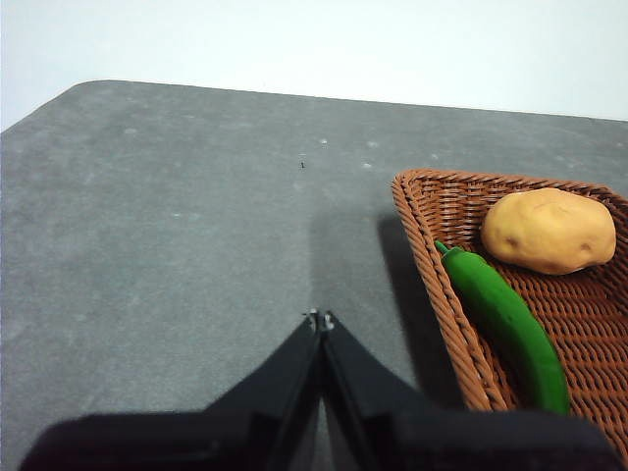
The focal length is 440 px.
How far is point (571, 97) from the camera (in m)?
0.78
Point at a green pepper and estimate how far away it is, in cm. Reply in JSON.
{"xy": [502, 316], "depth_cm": 26.4}
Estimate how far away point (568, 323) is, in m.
0.30
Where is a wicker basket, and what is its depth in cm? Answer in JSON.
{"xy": [581, 306], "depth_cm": 31.7}
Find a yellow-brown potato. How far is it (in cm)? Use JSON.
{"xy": [550, 231], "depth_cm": 31.2}
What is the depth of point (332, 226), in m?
0.40
